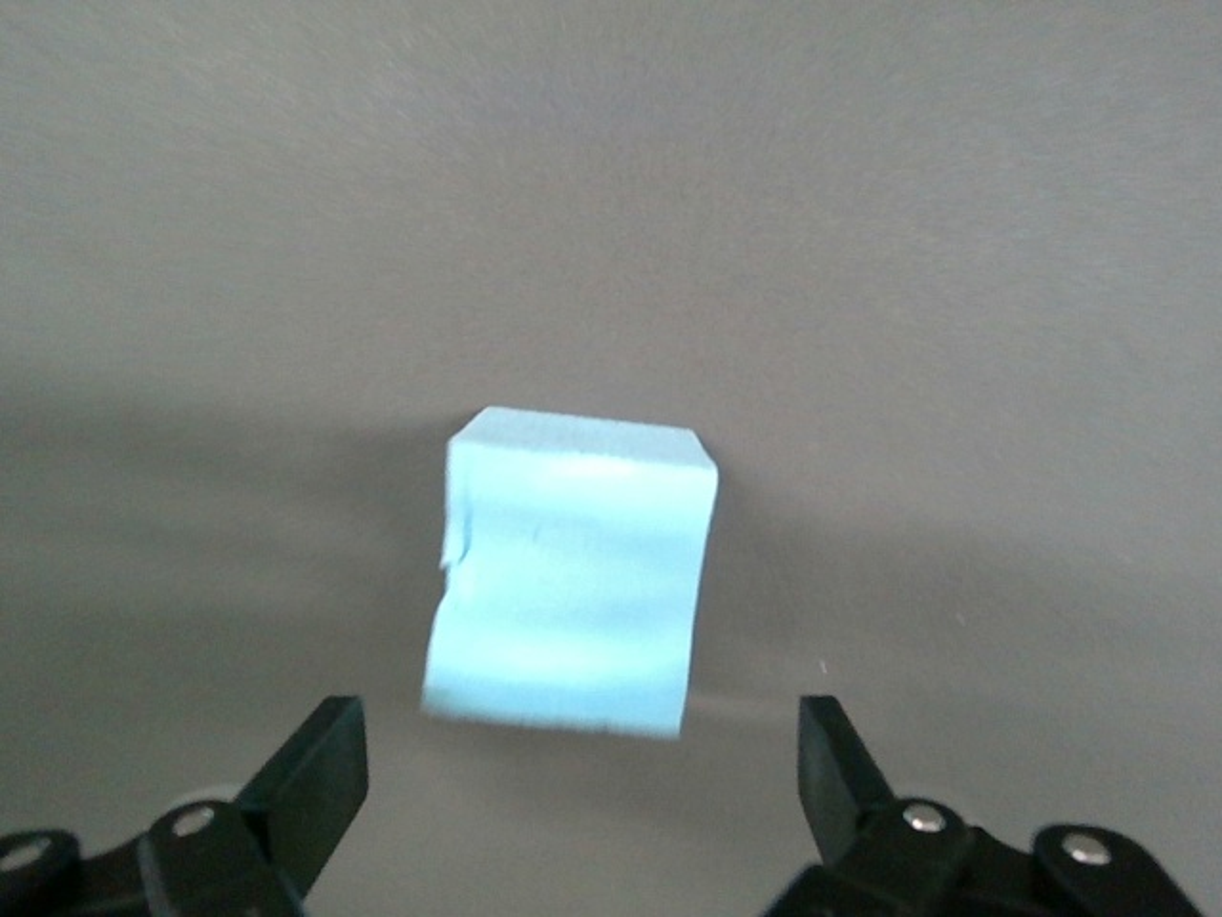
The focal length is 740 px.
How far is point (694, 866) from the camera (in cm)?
23.4
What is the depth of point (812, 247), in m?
0.199
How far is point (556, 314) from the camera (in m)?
0.199
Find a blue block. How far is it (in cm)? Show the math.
Position in the image: (579, 516)
Edge pixels: (443, 558), (697, 587)
Apparent span = sqrt((697 - 443)^2 + (587 - 558)^2) = 256 px
Real span ≈ 5.4 cm
Depth = focal length * real span / apparent span = 740 * 5.4 / 256 = 15.6 cm
